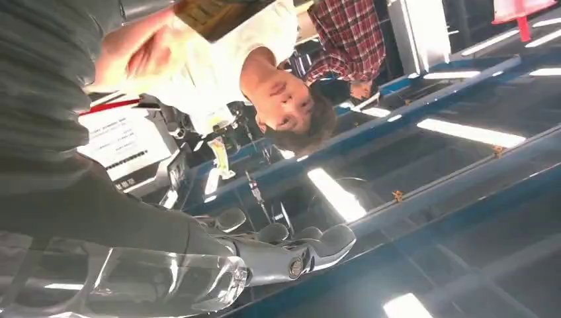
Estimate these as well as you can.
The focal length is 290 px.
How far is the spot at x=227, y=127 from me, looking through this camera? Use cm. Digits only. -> 212.1
